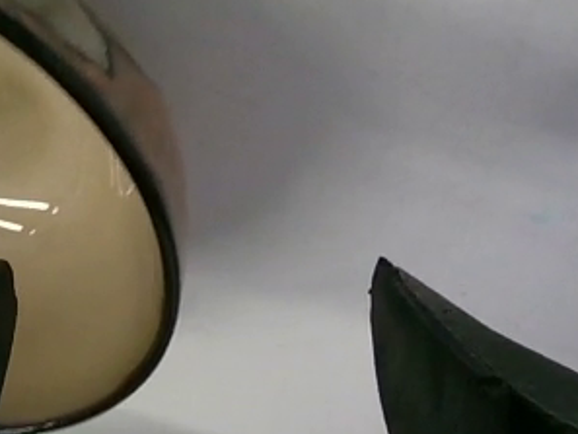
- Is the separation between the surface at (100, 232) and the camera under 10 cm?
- No.
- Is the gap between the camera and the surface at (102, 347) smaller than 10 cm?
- No.
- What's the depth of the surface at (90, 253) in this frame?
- Approx. 19.6 cm.
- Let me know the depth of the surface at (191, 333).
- Approx. 25.2 cm.
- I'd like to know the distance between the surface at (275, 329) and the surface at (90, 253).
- Approx. 7.4 cm.
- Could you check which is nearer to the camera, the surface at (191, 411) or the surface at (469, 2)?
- The surface at (469, 2).
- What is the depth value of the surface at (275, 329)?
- Approx. 24.7 cm.
